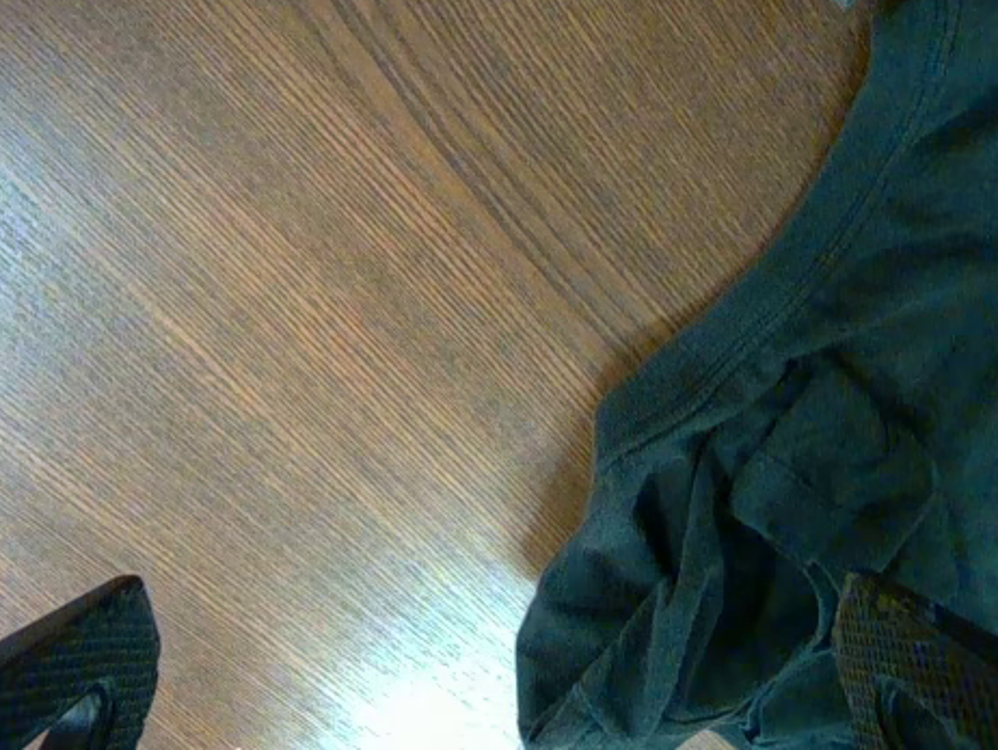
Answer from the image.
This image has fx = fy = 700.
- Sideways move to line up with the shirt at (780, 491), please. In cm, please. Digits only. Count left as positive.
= -9.9
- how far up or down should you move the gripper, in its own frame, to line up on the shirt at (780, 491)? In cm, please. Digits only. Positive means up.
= -7.7
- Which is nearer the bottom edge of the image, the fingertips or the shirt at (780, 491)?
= the fingertips
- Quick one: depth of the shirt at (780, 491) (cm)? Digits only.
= 24.7
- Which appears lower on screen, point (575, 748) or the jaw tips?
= point (575, 748)
